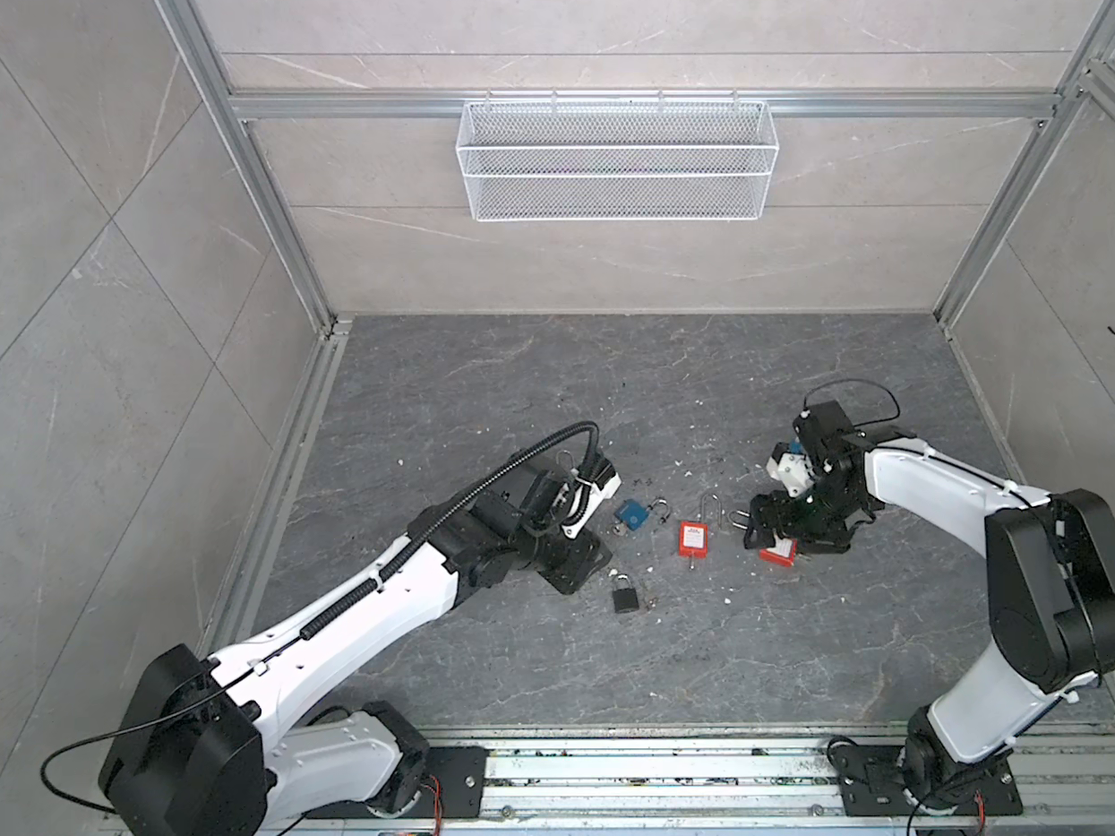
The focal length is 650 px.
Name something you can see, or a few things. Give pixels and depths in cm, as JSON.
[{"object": "blue padlock", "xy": [633, 512], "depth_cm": 97.1}, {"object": "aluminium base rail", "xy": [734, 801], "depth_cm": 74.5}]
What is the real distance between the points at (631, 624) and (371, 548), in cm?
38.9
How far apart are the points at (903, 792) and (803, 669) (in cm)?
15.9
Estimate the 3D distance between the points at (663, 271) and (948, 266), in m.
0.524
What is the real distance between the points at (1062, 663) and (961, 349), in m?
0.903
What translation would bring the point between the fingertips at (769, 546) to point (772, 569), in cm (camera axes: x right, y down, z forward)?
0.4, 3.3, 0.3
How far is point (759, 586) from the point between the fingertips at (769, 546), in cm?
5.7
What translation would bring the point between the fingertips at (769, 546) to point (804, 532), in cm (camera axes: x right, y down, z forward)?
2.1, -4.2, -9.3
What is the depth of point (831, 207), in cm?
109.1
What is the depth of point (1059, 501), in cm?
50.8
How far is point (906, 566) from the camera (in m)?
0.924
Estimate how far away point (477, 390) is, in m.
1.128
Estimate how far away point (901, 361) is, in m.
1.164
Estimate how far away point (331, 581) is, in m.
0.911
